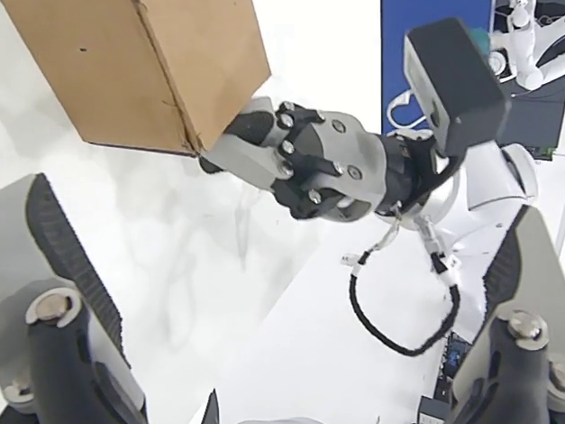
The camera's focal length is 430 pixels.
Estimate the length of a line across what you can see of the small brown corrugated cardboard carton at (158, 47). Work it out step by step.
True span ≈ 11.1 cm
Edge pixels: (45, 77), (257, 22)
Apparent span = √((257 − 45)² + (77 − 22)²) = 219 px
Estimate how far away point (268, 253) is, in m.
0.456
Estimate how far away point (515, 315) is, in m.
0.085
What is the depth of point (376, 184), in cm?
28.0
